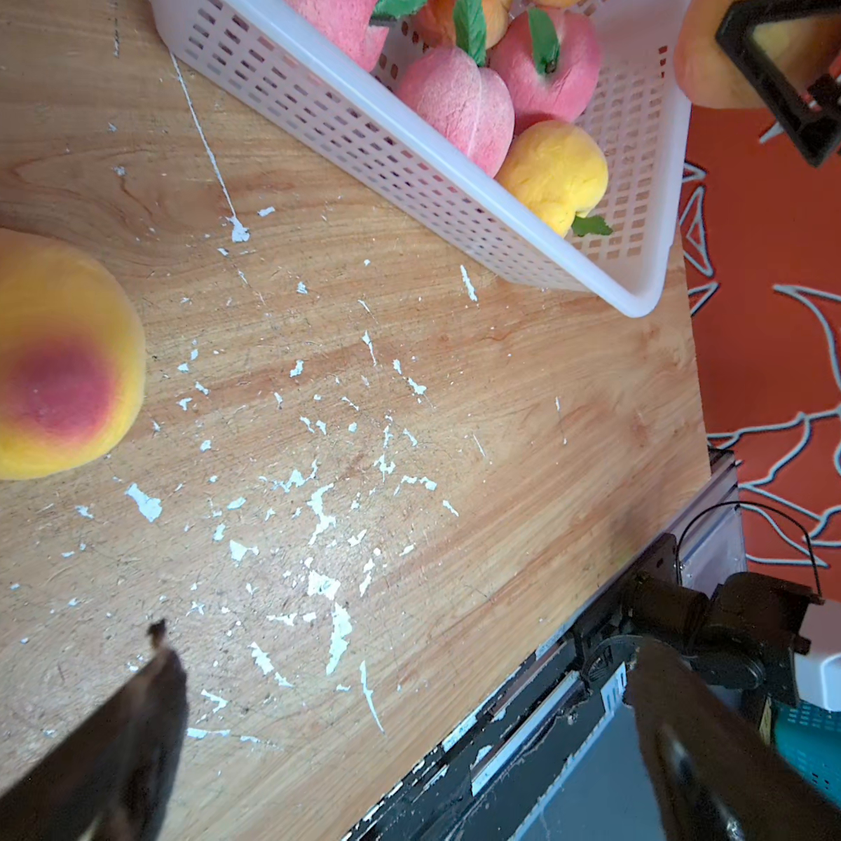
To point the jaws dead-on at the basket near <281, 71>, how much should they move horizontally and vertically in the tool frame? Left by 5 cm, up by 12 cm.
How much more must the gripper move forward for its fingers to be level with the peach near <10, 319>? ~7 cm.
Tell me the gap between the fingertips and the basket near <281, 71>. ~22 cm.
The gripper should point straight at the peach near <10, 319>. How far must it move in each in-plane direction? Left by 11 cm, up by 5 cm.
